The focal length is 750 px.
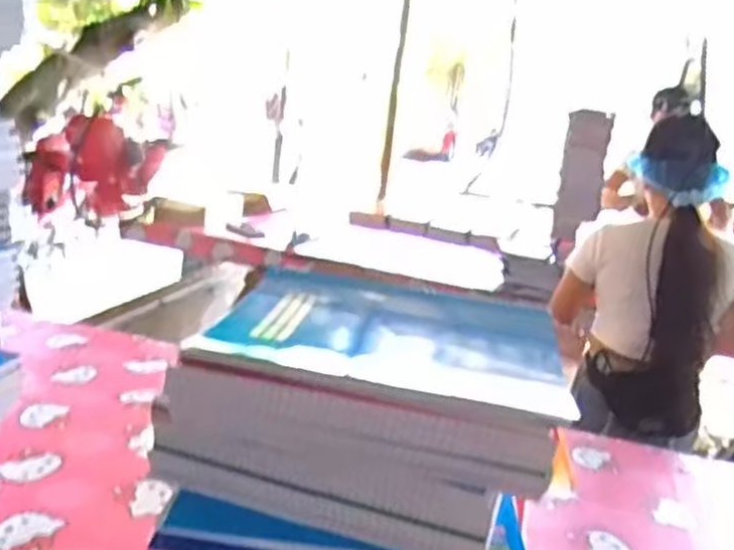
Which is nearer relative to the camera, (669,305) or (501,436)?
(501,436)

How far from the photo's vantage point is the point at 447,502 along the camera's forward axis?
1.577 feet

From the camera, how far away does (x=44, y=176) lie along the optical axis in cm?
210.6

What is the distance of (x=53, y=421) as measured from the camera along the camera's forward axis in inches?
42.45

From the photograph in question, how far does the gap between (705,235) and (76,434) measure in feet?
4.45

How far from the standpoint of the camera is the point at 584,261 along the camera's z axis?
1.78 meters

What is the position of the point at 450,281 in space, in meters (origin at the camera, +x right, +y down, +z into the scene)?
(0.261, 0.019, 2.323)

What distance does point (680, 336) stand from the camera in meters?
1.66

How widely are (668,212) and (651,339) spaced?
0.28m

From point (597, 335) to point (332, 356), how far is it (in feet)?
4.55

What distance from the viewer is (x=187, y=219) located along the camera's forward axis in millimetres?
2487

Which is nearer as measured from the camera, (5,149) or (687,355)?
(5,149)

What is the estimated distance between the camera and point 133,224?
2.52 m

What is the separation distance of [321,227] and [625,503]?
193.0cm

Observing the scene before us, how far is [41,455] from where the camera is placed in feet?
3.24

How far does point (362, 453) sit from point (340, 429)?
0.073 ft

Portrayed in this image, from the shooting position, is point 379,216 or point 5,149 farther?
point 379,216

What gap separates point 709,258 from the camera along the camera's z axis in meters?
1.67

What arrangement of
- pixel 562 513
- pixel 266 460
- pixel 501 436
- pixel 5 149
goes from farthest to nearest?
pixel 562 513 → pixel 5 149 → pixel 266 460 → pixel 501 436

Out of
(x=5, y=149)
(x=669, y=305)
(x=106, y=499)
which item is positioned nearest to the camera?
(x=5, y=149)

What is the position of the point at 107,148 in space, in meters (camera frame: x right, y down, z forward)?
(-0.670, -0.327, 1.926)

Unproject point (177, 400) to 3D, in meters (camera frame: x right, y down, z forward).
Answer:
(-0.125, 0.083, 0.493)

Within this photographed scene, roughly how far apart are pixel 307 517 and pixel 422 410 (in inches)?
4.80
